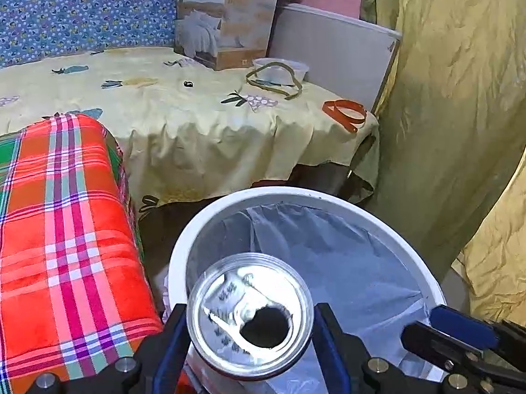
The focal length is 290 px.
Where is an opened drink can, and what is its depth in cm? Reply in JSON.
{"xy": [250, 316], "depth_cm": 10.0}
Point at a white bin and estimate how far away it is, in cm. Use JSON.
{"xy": [416, 261], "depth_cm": 25.3}
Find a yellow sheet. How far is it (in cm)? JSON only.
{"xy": [171, 118], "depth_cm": 54.6}
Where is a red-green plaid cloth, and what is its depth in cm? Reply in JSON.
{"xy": [47, 233], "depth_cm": 18.4}
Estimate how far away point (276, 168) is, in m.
0.743
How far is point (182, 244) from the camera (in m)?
0.208
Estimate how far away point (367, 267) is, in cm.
29.4
